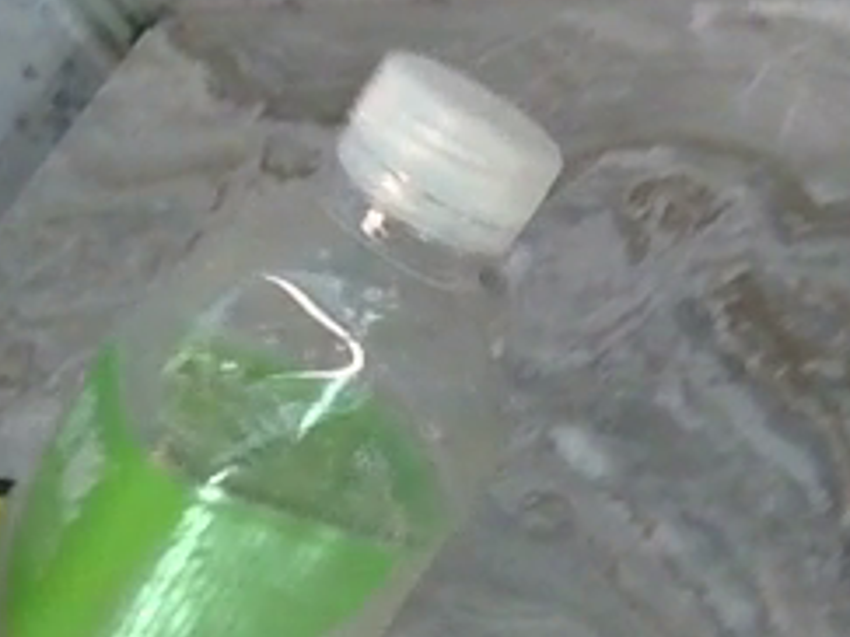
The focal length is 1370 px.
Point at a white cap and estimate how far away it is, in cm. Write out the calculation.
Pixel: (442, 155)
Edge pixels: (358, 97), (529, 211)
Size in pixels = √((529 - 358)² + (211 - 97)²) = 206 px
Physical size ≈ 3.2 cm
Depth = focal length × physical size / size in pixels = 1370 × 3.2 / 206 = 21.3 cm
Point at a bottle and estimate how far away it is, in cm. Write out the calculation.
Pixel: (281, 435)
Edge pixels: (104, 351), (425, 569)
Size in pixels = √((425 - 104)² + (569 - 351)²) = 388 px
Physical size ≈ 6.0 cm
Depth = focal length × physical size / size in pixels = 1370 × 6.0 / 388 = 21.2 cm
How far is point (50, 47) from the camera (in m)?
0.889
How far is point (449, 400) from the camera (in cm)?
21.3
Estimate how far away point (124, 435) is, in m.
0.198
